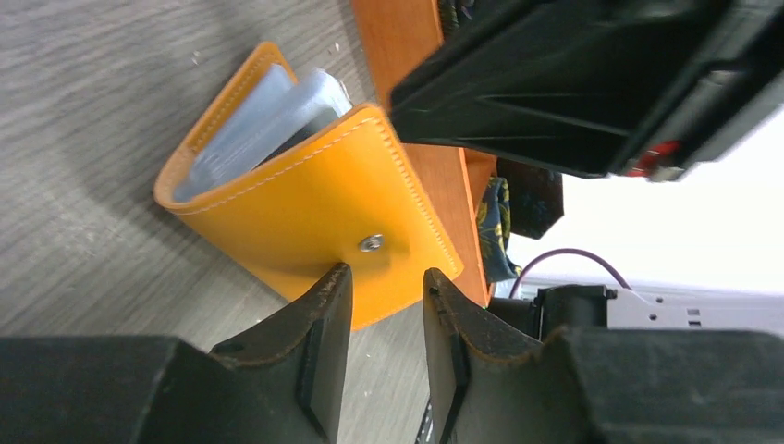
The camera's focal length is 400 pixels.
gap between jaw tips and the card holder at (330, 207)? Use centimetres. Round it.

4cm

